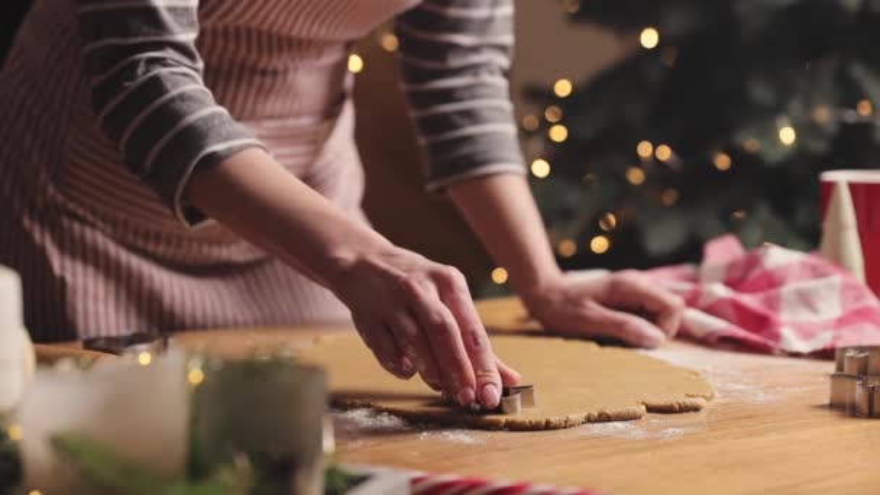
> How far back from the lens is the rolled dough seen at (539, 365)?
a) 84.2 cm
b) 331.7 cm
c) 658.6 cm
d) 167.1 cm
d)
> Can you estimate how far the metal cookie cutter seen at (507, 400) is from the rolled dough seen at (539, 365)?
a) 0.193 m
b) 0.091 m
a)
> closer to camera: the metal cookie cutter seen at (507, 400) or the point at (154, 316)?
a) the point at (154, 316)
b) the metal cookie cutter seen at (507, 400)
b)
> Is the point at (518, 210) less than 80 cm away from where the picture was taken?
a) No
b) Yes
a)
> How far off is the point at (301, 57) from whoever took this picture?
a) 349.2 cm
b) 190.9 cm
b)
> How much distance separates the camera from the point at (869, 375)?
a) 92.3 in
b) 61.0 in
b)
